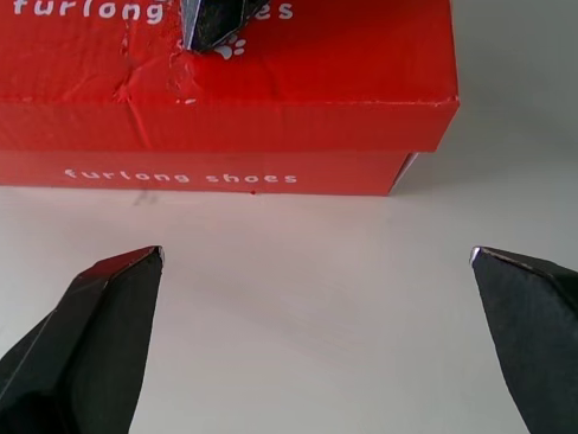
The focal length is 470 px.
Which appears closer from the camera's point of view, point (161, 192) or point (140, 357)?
point (140, 357)

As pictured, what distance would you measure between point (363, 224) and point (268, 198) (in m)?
0.043

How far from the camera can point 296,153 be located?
6.80 inches

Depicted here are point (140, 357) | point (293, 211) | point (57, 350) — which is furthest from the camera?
point (293, 211)

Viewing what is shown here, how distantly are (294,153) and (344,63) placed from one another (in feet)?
0.126

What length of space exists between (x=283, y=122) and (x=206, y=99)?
0.025 metres

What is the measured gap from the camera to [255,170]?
0.188 meters

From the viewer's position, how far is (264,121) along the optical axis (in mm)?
152

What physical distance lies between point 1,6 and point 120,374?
0.152 m

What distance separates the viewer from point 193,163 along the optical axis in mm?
187

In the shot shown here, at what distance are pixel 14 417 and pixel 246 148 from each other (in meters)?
0.121

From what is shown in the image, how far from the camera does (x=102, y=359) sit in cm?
6.8

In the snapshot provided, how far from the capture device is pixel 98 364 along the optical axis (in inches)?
2.62

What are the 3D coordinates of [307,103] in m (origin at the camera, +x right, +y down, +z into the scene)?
(0.006, -0.034, 0.144)

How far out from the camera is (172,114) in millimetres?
151

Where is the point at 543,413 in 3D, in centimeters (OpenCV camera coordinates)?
(4.1, 3.2, 7.4)

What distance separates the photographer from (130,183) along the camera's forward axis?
209mm

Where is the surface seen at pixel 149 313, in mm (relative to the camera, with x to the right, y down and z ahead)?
(-28, 20, 93)

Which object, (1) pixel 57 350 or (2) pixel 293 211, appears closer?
(1) pixel 57 350

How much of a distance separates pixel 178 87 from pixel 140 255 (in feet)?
0.243

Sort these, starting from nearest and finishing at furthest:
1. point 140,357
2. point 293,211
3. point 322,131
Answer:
1. point 140,357
2. point 322,131
3. point 293,211

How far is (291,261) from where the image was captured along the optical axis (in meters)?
0.195

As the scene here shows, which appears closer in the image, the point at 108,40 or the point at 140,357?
the point at 140,357
